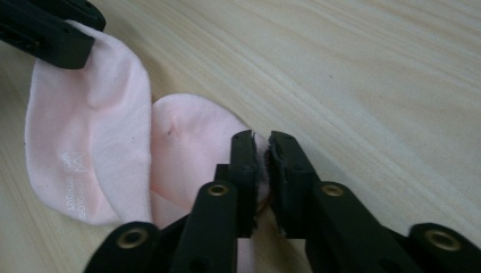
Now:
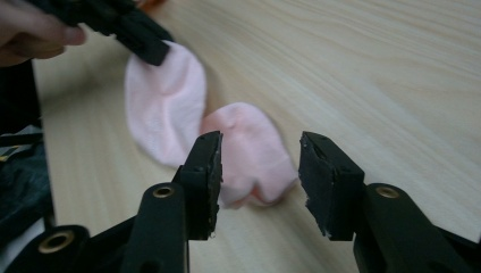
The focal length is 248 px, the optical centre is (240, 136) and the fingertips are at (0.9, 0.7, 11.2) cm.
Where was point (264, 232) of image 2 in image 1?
out of view
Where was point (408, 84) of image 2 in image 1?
[397, 98]
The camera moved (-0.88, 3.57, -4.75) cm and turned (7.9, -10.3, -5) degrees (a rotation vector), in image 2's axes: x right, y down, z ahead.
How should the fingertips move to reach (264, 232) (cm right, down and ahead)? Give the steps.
Match in image 1: out of view, so can't triangulate
Estimated depth ≈ 13.6 cm
Right of the camera = (x - centre x) * depth / focal length = (264 - 240) * 13.6 / 248 = 1.3 cm
Down from the camera = (y - centre y) * depth / focal length = (232 - 136) * 13.6 / 248 = 5.3 cm
Offset = (right, down, depth) - fingertips = (1.3, 5.3, 13.6) - (0.9, 0.7, 11.2) = (0.4, 4.6, 2.4) cm
Would closing now pinch that exact spot? no
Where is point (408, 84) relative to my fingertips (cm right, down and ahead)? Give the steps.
Match in image 1: (397, 98)
Lens distortion: small
Without the rotation = (397, 98) rotated by (-7.9, 10.3, 5) degrees = (468, 147)
Disparity in y = 147 - 84 = 63 px
Pixels from centre = 147 - 136 = 11 px
Depth = (focal length * move down - pixels from centre * move ahead) / disparity = (248 * 3.57 - 11 * (-4.75)) / 63 = (885.36 - (-52.25)) / 63 = 937.61 / 63 = 14.9 cm
Right of the camera ≈ 10.3 cm
Down from the camera ≈ -3.1 cm
Offset = (right, down, depth) - fingertips = (10.3, -3.1, 14.9) - (0.9, 0.7, 11.2) = (9.4, -3.8, 3.7) cm
Would closing now pinch that exact spot? no
